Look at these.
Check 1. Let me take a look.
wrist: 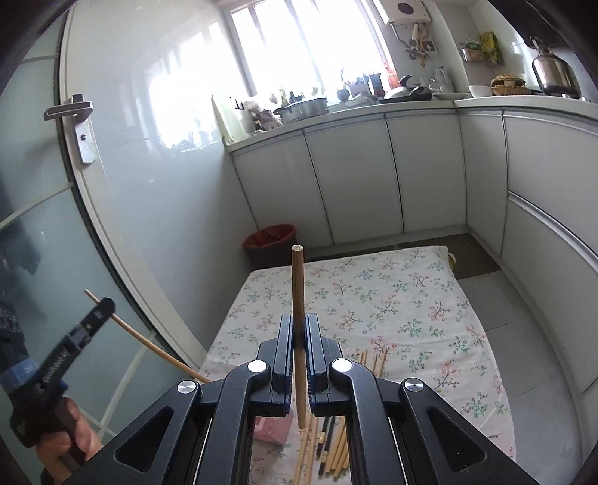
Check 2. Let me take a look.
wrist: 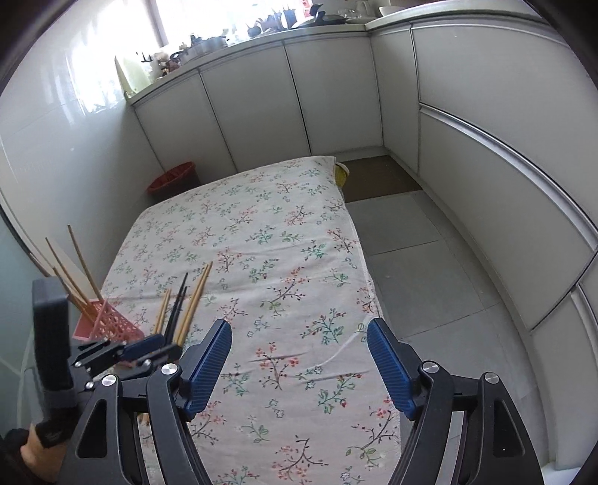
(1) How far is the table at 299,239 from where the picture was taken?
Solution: About 377 mm
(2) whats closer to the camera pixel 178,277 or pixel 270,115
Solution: Pixel 178,277
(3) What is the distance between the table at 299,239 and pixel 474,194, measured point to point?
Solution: About 538 mm
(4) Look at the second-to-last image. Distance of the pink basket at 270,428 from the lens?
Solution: About 258 mm
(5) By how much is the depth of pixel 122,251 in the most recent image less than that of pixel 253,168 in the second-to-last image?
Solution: 593 mm
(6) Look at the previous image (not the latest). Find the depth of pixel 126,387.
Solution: About 297 mm
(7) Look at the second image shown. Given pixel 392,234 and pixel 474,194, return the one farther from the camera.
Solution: Pixel 392,234
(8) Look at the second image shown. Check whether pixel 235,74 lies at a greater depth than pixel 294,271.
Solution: Yep
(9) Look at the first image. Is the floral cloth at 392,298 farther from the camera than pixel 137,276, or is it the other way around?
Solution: The floral cloth at 392,298
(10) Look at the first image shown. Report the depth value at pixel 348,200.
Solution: About 1119 mm
